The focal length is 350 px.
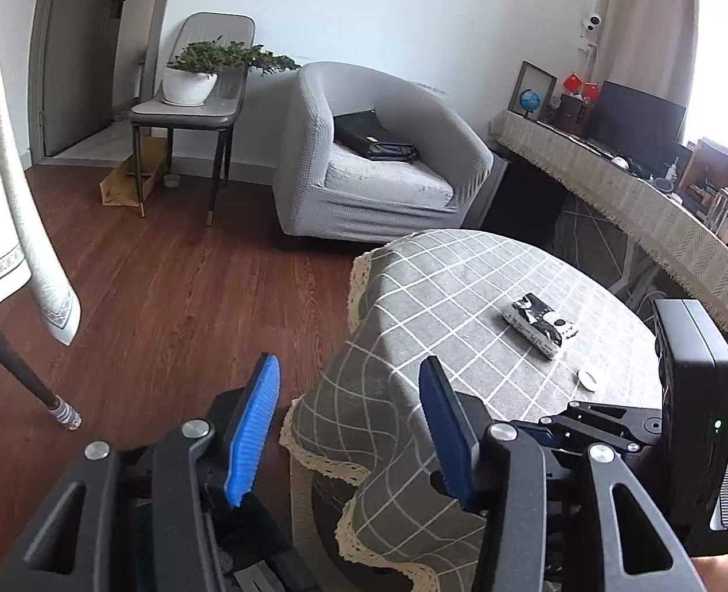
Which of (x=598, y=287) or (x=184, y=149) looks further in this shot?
(x=184, y=149)

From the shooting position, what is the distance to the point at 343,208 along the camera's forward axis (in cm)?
112.0

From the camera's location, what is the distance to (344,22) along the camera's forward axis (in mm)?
1216

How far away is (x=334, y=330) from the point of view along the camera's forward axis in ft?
3.35

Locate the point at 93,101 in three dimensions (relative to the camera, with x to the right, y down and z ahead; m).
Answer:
(-1.873, -1.316, 1.614)

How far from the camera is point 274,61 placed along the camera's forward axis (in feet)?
3.71

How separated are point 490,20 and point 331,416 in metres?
1.85

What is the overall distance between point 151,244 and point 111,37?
1.95m

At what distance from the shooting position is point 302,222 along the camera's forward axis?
3.704 ft

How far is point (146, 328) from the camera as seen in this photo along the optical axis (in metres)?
0.81

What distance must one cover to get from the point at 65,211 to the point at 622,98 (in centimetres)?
265.2

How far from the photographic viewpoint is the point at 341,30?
1238mm

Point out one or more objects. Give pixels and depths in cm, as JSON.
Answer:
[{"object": "checked round table", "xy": [465, 306], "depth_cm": 34.8}]

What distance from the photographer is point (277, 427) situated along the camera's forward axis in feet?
2.41

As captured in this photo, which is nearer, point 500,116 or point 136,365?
point 136,365

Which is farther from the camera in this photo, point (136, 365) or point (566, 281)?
point (136, 365)

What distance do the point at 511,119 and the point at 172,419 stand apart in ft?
6.08

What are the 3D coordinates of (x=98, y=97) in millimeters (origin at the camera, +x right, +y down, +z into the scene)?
(-1872, -1378, 1659)
